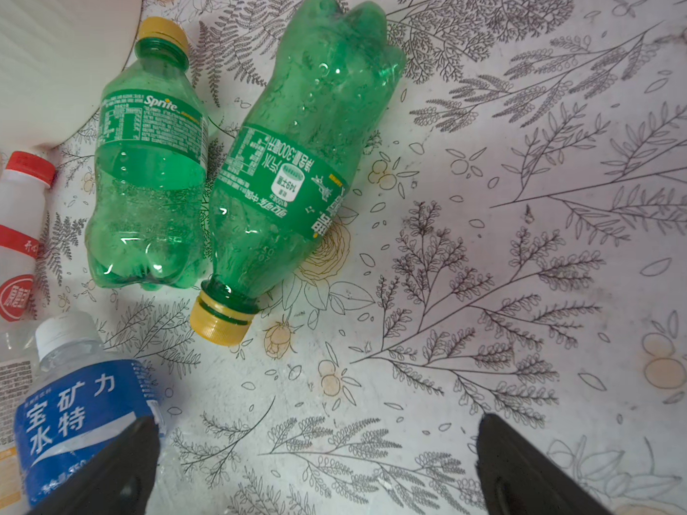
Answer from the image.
Q1. If the Pocari Sweat bottle located at (x=91, y=393) had been mistakenly moved to exactly where the green soda bottle located at (x=289, y=167) is, which way would it need to go back in the image, left or right?
A1. Left

Q2. If the photo were read like a map with north at the top, which of the green soda bottle located at (x=289, y=167) or the Pocari Sweat bottle located at (x=91, y=393) would be further south?
A2. The Pocari Sweat bottle

Q3. Would lifting the Pocari Sweat bottle located at (x=91, y=393) straight up in the picture leave it on the left side of the image?
A3. Yes

